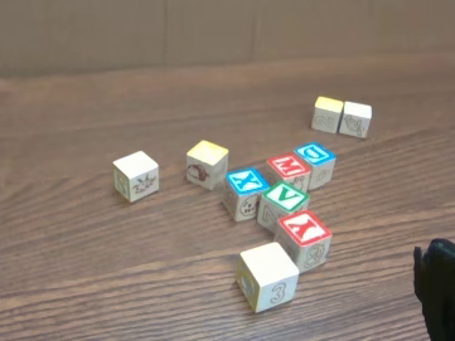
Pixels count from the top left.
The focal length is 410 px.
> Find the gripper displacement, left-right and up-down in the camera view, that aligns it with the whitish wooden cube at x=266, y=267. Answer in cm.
4.2 to the right, 13.7 down
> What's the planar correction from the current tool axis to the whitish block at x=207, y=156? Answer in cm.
0.3 to the right, 12.8 down
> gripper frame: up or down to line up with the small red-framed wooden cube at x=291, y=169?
down
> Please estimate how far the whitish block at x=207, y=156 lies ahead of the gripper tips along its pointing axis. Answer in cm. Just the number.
25.1
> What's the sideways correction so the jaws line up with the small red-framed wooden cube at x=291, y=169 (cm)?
7.9 to the right
